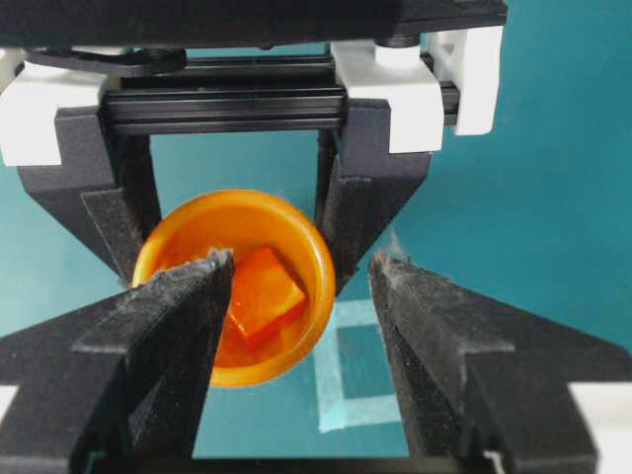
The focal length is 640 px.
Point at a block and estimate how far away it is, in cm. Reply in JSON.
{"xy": [265, 294], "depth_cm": 17.3}
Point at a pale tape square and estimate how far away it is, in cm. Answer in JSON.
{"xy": [360, 364], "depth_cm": 28.4}
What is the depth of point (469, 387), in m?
0.091
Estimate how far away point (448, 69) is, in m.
0.149
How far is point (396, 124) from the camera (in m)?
0.140
